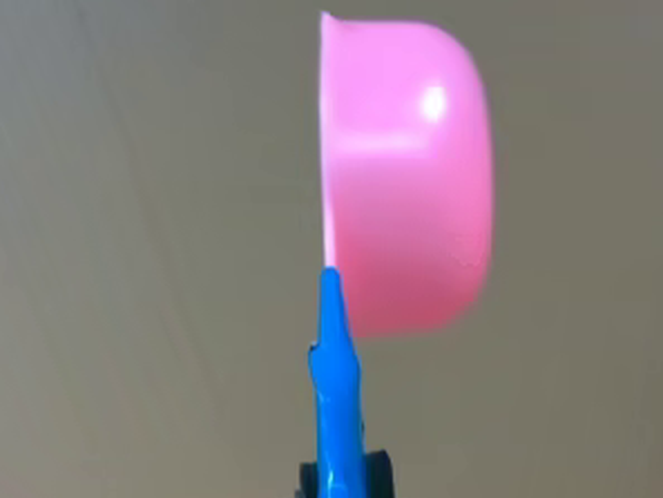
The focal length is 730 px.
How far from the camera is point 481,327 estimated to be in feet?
1.450

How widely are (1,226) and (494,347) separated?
1.151ft

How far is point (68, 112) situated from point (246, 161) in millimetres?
122

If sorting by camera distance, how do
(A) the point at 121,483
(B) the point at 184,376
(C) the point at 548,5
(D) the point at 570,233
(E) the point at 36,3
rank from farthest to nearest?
1. (A) the point at 121,483
2. (B) the point at 184,376
3. (E) the point at 36,3
4. (D) the point at 570,233
5. (C) the point at 548,5

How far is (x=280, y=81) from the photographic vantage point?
42.0 cm

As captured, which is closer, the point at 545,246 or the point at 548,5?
the point at 548,5

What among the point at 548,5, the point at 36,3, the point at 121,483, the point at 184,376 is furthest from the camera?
the point at 121,483

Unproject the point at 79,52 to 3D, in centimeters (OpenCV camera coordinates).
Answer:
(-15.3, -12.0, 45.1)

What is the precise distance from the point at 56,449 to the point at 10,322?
11.6cm

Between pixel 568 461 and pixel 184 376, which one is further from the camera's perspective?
pixel 184 376

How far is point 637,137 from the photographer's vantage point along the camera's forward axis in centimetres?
37.6

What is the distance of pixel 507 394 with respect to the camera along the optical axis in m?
0.455

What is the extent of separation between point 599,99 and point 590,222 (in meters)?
0.068

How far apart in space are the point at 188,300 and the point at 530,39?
276 millimetres

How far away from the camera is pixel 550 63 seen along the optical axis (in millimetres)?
374

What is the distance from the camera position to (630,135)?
1.234 ft

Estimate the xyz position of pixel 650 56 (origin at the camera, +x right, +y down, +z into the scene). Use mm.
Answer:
(161, -96, 360)

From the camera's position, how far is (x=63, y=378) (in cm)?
55.9

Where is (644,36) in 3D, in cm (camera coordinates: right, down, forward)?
(15.6, -10.6, 35.7)

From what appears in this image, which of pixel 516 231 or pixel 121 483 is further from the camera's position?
pixel 121 483

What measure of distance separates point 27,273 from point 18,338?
2.35 inches

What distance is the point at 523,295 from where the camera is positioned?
0.427 metres

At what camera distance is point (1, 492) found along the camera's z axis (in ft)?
2.074
